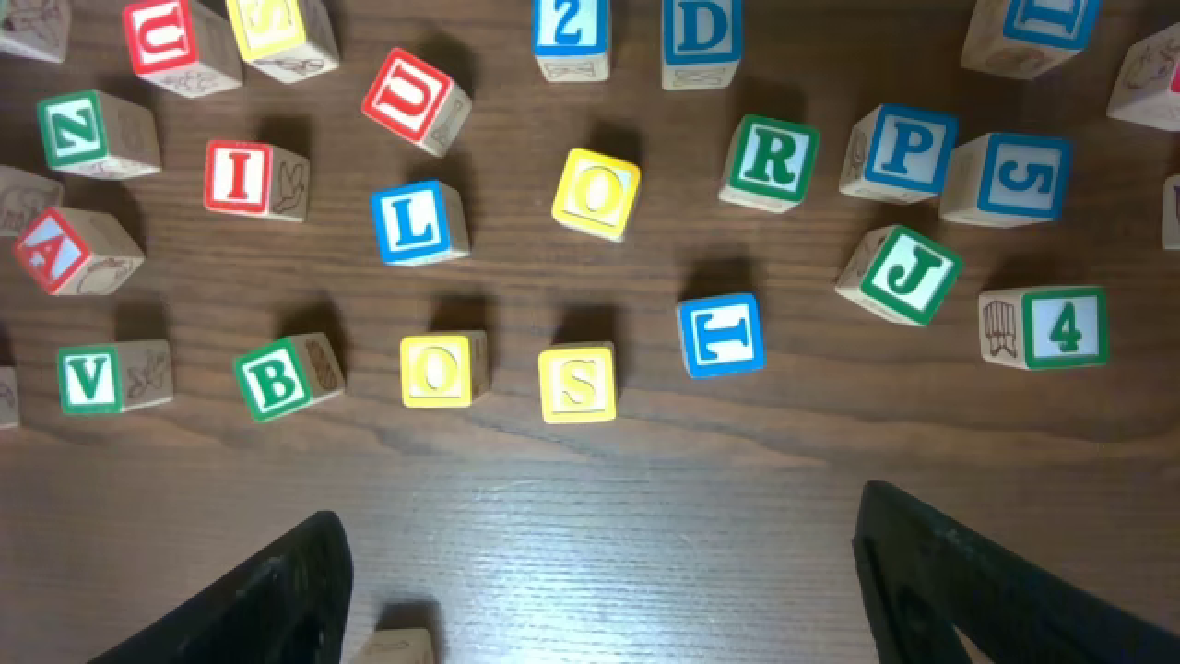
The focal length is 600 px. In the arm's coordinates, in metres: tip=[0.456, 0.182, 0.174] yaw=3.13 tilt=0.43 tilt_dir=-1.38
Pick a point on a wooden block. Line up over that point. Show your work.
Wooden block: at (76, 249)
Where the gripper would land: (619, 411)
Error right in the picture ≈ -0.241 m
Error up in the picture ≈ 0.067 m
Picture right, in the arm's axes = (cos(yaw), sin(yaw)) = (cos(3.13), sin(3.13)) = (-1.000, 0.012)
Picture up, in the arm's axes = (-sin(yaw), cos(yaw)) = (-0.012, -1.000)
Move = error right · picture right + error up · picture up = -0.241 · (-1.000, 0.012) + 0.067 · (-0.012, -1.000) = (0.240, -0.070) m
Goal = tip + move = (0.456, 0.182) + (0.240, -0.070) = (0.696, 0.112) m
Length of the move = √(0.240² + (-0.070)²) = 0.250 m
Lined up before moving (within 0.02 m)? 0.250 ≥ 0.02, so no
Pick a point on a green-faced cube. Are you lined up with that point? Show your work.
Green-faced cube: at (771, 146)
Where the gripper would land: (619, 411)
Error right in the picture ≈ 0.059 m
Error up in the picture ≈ 0.105 m
Picture right, in the arm's axes = (cos(yaw), sin(yaw)) = (cos(3.13), sin(3.13)) = (-1.000, 0.012)
Picture up, in the arm's axes = (-sin(yaw), cos(yaw)) = (-0.012, -1.000)
Move = error right · picture right + error up · picture up = 0.059 · (-1.000, 0.012) + 0.105 · (-0.012, -1.000) = (-0.060, -0.104) m
Goal = tip + move = (0.456, 0.182) + (-0.060, -0.104) = (0.396, 0.078) m
Length of the move = √((-0.060)² + (-0.104)²) = 0.120 m
Lined up (within 0.02 m)? 0.120 ≥ 0.02, so no
